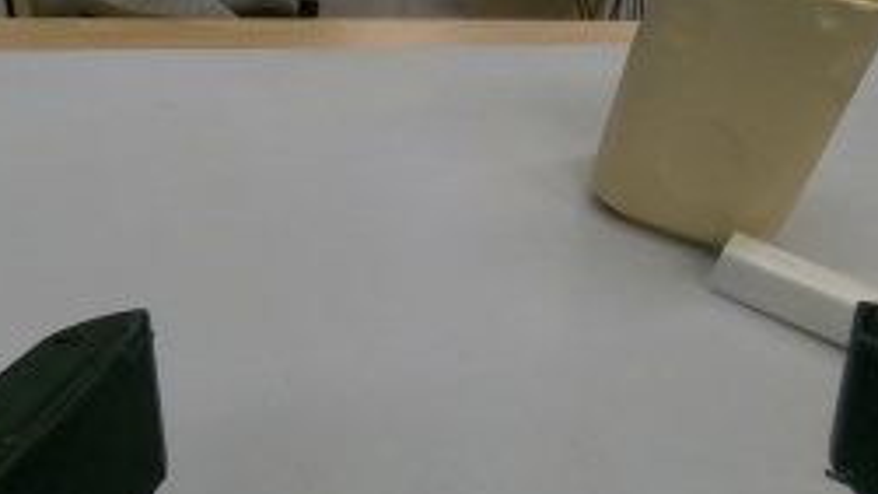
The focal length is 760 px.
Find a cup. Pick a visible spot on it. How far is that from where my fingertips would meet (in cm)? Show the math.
Where the fingertips would meet: pixel (481, 345), depth ≈ 11.4 cm
Cup: pixel (767, 19), depth ≈ 26.1 cm
Forward = object depth − fingertip depth = 26.1 − 11.4 = 14.7 cm
Right of the fingertips ≈ 11.1 cm
Down from the fingertips ≈ -10.3 cm
Straight-line distance = √(forward² + right² + down²) = √(14.7² + 11.1² + (-10.3)²) = 21.1 cm
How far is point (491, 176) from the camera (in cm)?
34.9
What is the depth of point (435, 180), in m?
0.338
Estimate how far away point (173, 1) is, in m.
1.714
